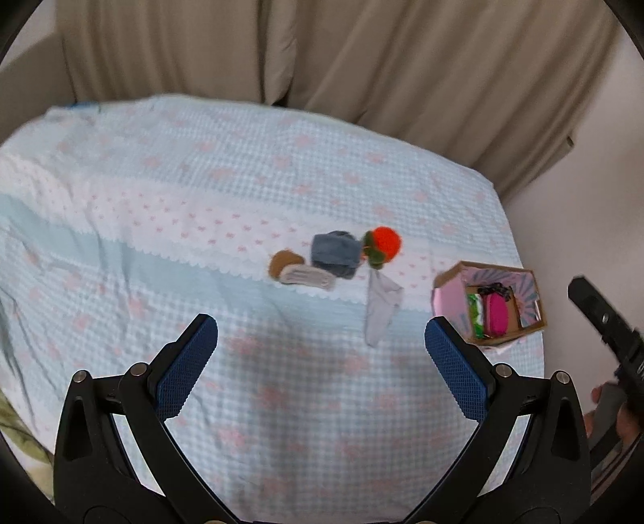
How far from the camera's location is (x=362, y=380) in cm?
36.3

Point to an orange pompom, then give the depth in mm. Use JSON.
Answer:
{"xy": [386, 242], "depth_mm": 492}

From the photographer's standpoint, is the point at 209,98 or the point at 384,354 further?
the point at 209,98

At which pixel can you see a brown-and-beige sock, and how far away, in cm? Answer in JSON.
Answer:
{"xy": [295, 271], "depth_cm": 42.1}

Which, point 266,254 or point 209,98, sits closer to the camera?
point 266,254

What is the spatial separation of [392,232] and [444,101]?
536mm

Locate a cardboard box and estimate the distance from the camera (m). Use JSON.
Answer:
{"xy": [531, 290], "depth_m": 0.492}

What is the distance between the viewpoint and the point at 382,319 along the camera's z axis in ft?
1.400

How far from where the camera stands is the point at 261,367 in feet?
1.110

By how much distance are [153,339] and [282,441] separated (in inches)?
9.96

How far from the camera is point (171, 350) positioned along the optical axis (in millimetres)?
75

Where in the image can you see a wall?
(584, 202)

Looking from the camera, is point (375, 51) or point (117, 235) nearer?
point (117, 235)

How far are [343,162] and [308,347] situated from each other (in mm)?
449

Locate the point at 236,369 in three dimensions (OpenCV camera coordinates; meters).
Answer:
(-0.128, 0.179, 0.327)

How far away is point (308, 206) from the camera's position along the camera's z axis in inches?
20.42

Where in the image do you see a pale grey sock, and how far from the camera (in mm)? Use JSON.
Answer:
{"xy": [380, 309], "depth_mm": 436}

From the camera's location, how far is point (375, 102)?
2.361 ft

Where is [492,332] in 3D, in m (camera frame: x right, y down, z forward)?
(0.387, 0.188, 0.446)

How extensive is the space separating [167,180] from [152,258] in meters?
0.198

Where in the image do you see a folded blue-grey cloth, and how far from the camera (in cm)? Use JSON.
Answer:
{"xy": [335, 253], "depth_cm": 44.4}

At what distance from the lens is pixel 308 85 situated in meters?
0.666

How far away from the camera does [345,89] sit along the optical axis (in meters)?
0.629
